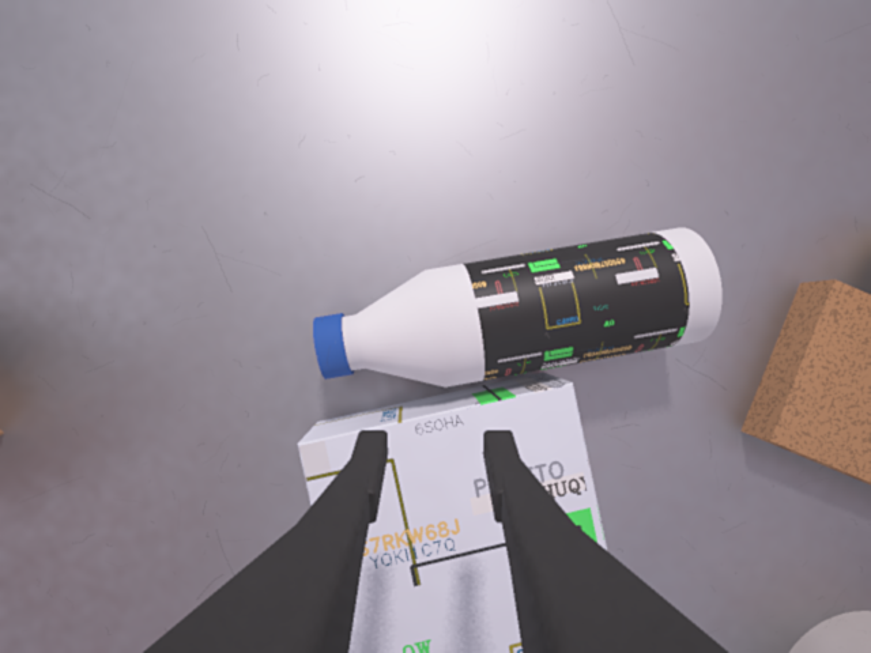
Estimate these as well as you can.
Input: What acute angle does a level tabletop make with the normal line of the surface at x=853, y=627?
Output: ~4 degrees.
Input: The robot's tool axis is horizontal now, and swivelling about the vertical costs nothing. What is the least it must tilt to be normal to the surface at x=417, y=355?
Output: ~56 degrees.
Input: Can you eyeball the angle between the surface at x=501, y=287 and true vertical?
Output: ~62 degrees.
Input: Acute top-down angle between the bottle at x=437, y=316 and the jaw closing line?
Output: ~10 degrees.
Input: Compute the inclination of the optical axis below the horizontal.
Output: ~87 degrees.
